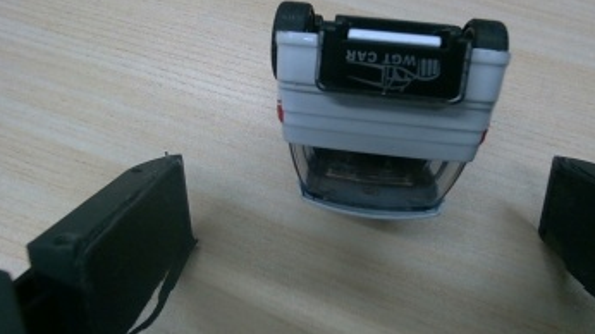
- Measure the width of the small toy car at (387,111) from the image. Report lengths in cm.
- Around 3.2 cm
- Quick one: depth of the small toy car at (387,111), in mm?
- Around 56 mm
